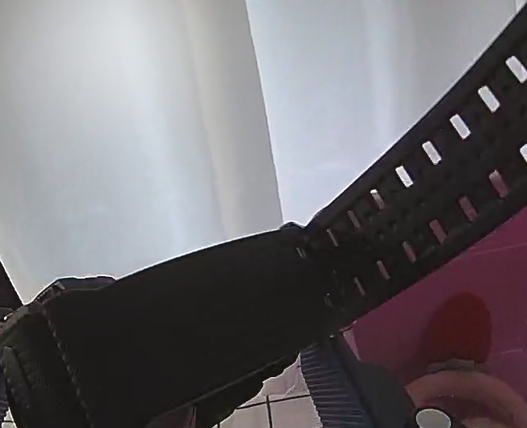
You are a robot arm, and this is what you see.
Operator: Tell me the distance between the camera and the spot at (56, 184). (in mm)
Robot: about 341 mm
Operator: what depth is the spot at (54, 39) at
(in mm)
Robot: about 313 mm
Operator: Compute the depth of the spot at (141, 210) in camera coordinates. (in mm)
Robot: about 409 mm
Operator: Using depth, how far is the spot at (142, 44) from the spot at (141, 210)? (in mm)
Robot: about 138 mm
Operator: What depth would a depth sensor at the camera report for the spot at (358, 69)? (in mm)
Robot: about 379 mm
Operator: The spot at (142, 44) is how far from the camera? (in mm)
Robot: about 364 mm
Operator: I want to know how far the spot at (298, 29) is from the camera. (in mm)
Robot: about 364 mm
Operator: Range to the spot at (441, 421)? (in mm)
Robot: about 81 mm
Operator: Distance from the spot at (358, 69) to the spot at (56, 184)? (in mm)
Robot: about 249 mm
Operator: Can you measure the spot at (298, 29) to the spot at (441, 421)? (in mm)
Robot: about 334 mm
